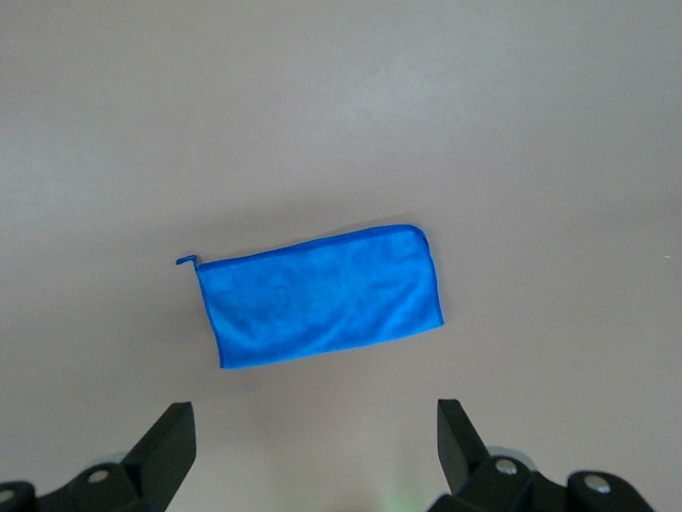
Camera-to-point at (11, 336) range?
around 54cm
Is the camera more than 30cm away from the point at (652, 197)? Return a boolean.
true
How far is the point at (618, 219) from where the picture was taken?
around 51cm
